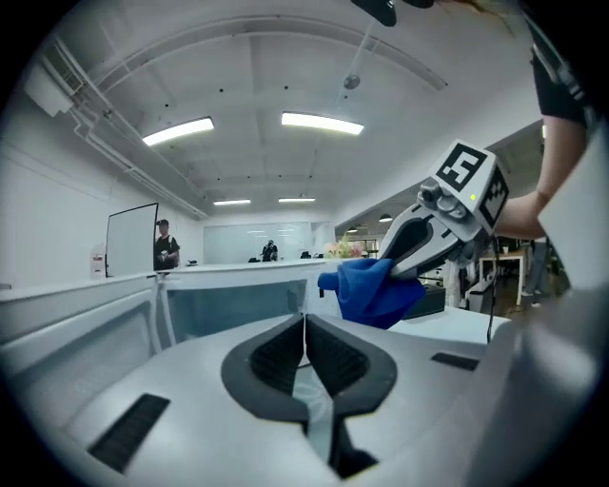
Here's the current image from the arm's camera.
<question>Need the camera-distance difference: the surface at x=341, y=219 minus the cloth @ x=372, y=292.</question>
<answer>5.70 meters</answer>
<question>Need the camera-distance difference: the surface at x=305, y=206 minus the surface at x=409, y=134.</question>
<answer>4.04 meters</answer>
<question>Is the camera more than 8 meters away from the surface at x=200, y=245? Reply YES or NO.</question>
<answer>NO</answer>
<question>Can you tell if the surface at x=283, y=231 is more than 8 meters away from the camera? Reply YES or NO.</question>
<answer>NO</answer>
<question>Quick one: the surface at x=223, y=194 or the surface at x=418, y=153, which is farther out from the camera?</question>
<answer>the surface at x=223, y=194</answer>
